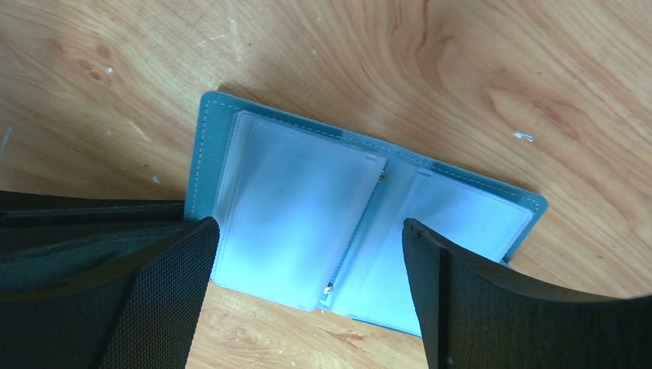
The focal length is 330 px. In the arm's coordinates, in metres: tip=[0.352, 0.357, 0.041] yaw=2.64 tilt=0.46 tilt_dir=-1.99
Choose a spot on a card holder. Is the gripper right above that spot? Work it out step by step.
Card holder: at (300, 178)
Where the gripper would land: (309, 225)
Gap right in the image ≈ -0.004 m
Gap up in the image ≈ 0.023 m
Image right, in the arm's axes = (cos(yaw), sin(yaw)) = (cos(2.64), sin(2.64)) = (-0.877, 0.481)
Image up, in the arm's axes = (-sin(yaw), cos(yaw)) = (-0.481, -0.877)
Move = gap right · image right + gap up · image up = -0.004 · (-0.877, 0.481) + 0.023 · (-0.481, -0.877) = (-0.008, -0.022) m
Target = tip + move = (0.352, 0.357) + (-0.008, -0.022) = (0.344, 0.335) m
Length of the move = √((-0.008)² + (-0.022)²) = 0.023 m
Lined up (within 0.02 m)? 0.023 ≥ 0.02, so no
